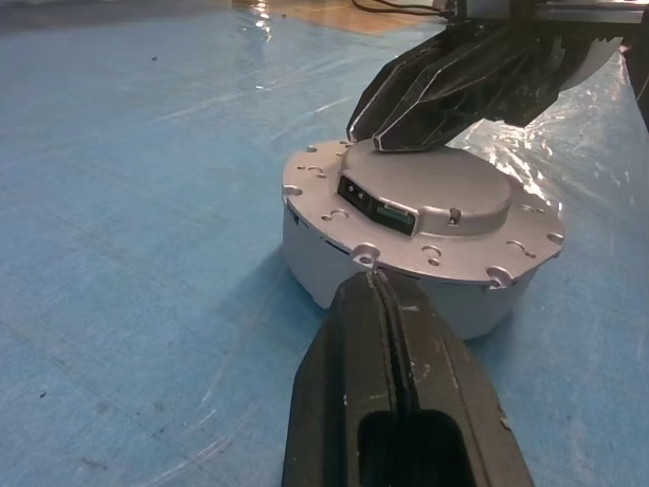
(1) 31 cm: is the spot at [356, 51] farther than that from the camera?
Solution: yes
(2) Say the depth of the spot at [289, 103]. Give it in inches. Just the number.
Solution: 13.2
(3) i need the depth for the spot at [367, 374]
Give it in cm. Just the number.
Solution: 6.4
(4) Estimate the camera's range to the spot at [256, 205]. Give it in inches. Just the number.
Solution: 8.0
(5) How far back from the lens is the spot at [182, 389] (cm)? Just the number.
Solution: 11.9
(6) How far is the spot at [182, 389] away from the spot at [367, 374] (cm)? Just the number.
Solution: 7.6
